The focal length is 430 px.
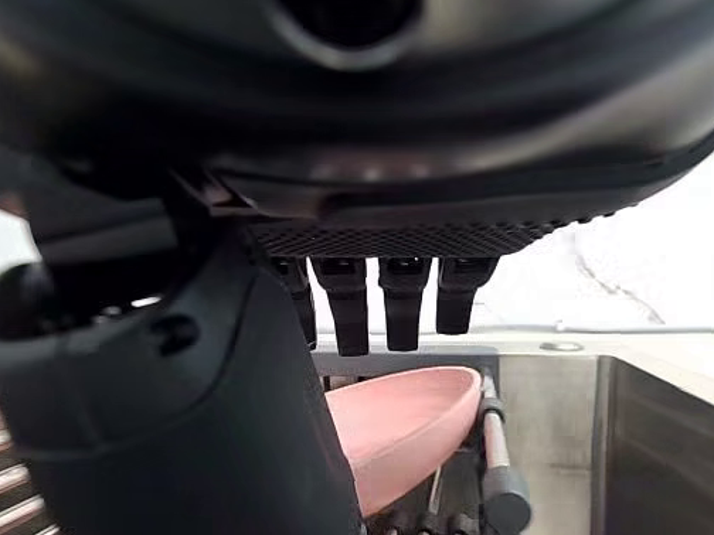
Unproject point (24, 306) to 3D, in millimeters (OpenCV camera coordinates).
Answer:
(-41, 5, 55)

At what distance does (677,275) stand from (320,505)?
467mm

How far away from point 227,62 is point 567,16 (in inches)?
1.36

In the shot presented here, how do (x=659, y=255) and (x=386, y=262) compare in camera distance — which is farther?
(x=659, y=255)

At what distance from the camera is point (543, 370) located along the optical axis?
0.293 meters

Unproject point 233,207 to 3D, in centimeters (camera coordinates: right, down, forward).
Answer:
(-1.7, -0.8, 6.3)

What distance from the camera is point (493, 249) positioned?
0.089 meters

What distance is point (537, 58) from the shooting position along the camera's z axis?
0.147 feet

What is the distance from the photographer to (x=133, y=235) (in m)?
0.056

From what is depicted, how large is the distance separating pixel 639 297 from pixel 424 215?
444 millimetres

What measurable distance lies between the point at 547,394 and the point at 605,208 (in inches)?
10.60

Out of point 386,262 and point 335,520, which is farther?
point 386,262

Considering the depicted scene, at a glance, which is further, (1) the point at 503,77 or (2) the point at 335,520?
(2) the point at 335,520

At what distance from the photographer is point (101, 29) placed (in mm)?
44

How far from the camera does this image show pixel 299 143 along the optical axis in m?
0.053

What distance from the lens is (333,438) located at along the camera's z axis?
7.6 cm

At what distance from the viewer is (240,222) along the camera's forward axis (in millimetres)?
65

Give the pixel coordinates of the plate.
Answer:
[408,426]
